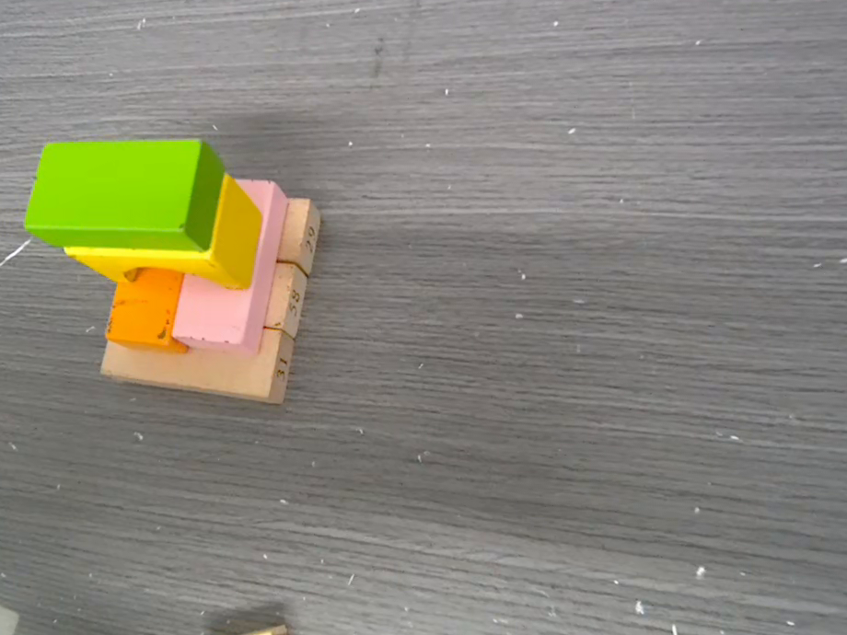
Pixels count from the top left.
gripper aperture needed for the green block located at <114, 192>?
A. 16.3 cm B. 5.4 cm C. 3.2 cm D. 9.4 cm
C
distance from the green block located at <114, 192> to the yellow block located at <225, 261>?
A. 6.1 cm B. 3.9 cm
B
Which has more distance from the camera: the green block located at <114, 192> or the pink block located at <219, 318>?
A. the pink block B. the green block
A
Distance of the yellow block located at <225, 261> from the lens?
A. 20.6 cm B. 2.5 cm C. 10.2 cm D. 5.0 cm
A
